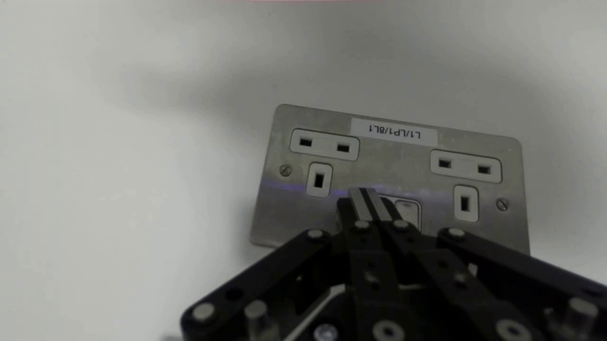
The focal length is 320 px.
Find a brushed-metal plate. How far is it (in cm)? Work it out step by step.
Location: (393, 163)
Edges: (261, 175), (524, 183)
Size in pixels = sqrt((524 - 261)^2 + (183 - 175)^2) = 263 px
True size ≈ 14.8 cm
Distance = focal length * true size / size in pixels = 320 * 14.8 / 263 = 18.0 cm
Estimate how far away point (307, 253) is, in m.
0.109
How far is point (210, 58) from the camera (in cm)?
21.3
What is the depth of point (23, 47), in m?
0.215
